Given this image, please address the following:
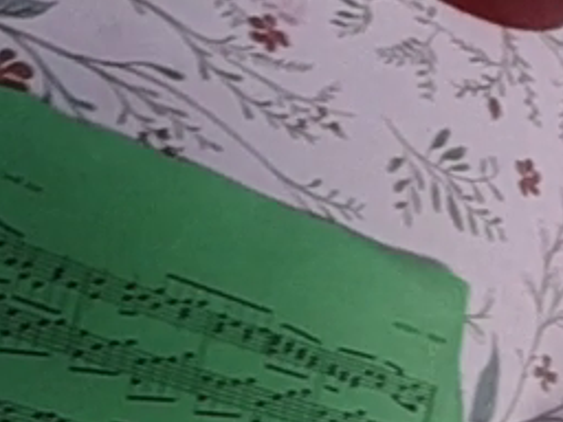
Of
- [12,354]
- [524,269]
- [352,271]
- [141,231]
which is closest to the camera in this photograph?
[12,354]

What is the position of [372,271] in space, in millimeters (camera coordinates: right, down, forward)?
(30, 19, 242)

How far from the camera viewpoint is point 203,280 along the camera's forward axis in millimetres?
210

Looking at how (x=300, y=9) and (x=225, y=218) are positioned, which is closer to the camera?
(x=225, y=218)

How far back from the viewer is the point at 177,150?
0.712 feet

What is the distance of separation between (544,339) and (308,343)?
0.117 meters

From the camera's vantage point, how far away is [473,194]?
281mm

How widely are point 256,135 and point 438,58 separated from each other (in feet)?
0.320

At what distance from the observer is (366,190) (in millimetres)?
252

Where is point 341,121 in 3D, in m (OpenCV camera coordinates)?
(0.021, -0.030, 0.254)

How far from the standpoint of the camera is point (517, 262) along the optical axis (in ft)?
0.940

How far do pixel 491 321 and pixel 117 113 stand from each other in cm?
15.5

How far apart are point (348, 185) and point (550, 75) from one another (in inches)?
5.64

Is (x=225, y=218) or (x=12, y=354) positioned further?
(x=225, y=218)

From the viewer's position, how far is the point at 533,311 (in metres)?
0.286

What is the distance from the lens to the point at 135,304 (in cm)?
19.7

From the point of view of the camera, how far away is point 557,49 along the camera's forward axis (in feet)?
1.117

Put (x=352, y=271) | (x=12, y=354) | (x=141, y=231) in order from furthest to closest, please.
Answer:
(x=352, y=271)
(x=141, y=231)
(x=12, y=354)

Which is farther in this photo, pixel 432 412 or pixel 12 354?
pixel 432 412

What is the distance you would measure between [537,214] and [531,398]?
0.075 metres

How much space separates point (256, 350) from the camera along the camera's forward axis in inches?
8.40

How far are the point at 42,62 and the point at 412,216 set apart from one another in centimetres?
13.4

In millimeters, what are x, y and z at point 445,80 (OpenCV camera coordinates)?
(65, -51, 288)
